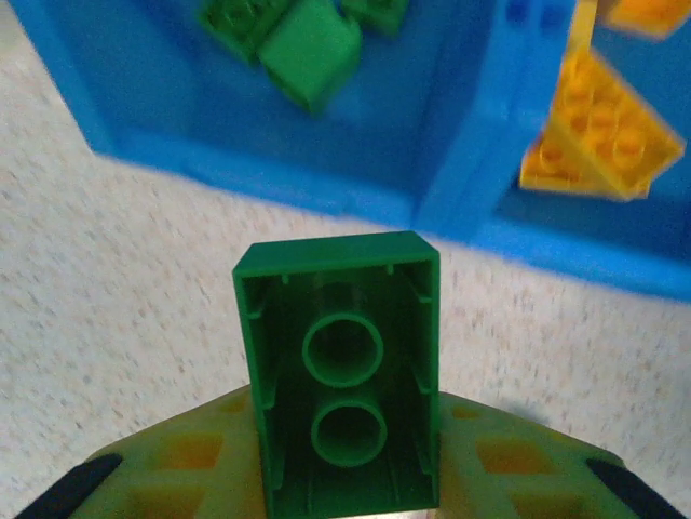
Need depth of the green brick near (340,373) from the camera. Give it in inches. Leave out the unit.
3.1
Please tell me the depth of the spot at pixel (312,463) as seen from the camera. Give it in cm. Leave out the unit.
8.6
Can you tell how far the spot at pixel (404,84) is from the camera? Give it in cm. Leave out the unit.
22.8
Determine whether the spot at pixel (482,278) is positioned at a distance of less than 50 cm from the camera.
yes
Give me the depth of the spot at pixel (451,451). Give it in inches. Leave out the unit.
2.6
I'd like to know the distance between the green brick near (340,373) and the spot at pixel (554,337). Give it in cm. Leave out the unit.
19.5
